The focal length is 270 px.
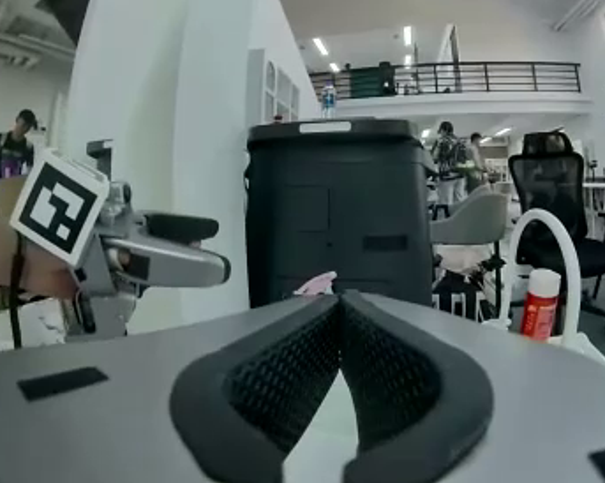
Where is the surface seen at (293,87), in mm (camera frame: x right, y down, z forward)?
(-126, -1534, 2389)

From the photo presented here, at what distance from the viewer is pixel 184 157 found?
1.568 feet

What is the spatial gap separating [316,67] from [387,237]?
22.342 feet

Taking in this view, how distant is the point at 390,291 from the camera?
0.71 metres

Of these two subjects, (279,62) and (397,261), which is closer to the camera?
(397,261)

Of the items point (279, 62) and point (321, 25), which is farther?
point (321, 25)

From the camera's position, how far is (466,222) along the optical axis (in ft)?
3.83

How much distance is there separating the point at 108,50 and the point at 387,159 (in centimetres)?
73.0

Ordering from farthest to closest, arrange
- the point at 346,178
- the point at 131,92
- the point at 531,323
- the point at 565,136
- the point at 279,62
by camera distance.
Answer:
the point at 279,62
the point at 565,136
the point at 346,178
the point at 131,92
the point at 531,323

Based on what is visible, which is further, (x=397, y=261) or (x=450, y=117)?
(x=450, y=117)

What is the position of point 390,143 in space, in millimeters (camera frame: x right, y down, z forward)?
(221, -239, 611)

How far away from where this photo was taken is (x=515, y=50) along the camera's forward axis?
142.45 inches

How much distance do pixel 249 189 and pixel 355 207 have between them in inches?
11.70

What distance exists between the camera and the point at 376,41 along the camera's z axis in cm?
486.3

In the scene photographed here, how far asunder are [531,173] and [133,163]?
6.242 ft

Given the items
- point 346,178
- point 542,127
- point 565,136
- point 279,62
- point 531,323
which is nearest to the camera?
point 531,323

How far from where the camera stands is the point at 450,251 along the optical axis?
4.453 ft

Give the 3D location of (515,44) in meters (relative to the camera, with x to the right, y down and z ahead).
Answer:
(4.638, -4.002, 3.577)

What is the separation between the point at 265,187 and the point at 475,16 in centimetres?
662.5

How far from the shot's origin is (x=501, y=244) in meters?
1.39

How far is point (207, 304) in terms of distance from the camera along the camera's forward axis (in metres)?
0.59

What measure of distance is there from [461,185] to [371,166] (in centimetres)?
317.0

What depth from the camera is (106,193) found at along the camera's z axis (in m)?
0.18
